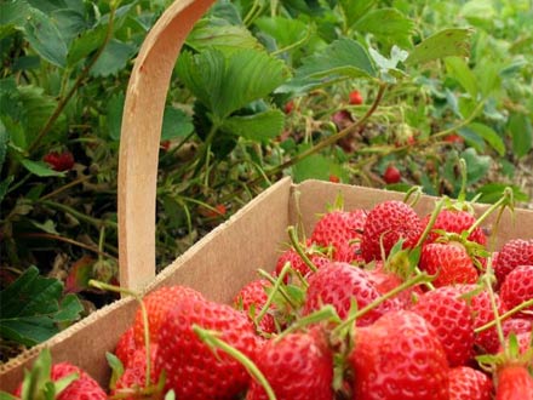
Q1. Out of the ripe red strawberry near (344, 292) and the plant stem near (326, 140), which one is the farther away?
A1. The plant stem.

Q2. Give me the direct distance from the ripe red strawberry near (344, 292) to the plant stem near (326, 140). Report lengths in inches. Round it. Spell it out.
A2. Twelve inches.

